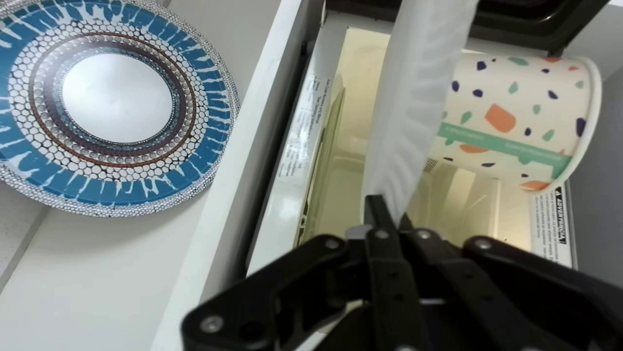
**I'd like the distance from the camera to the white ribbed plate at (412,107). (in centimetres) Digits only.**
14.4

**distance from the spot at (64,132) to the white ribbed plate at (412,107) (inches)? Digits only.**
24.3

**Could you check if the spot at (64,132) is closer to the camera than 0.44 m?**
No.

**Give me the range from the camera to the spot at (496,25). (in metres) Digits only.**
0.357

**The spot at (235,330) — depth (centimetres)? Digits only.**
8.4

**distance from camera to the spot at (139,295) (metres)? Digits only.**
0.592

